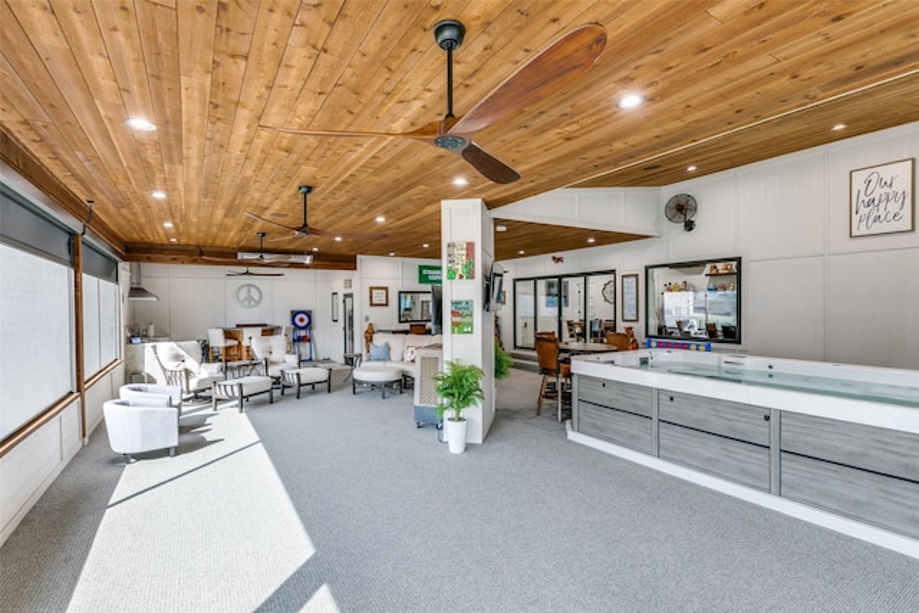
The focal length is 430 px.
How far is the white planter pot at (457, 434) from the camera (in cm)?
445.3
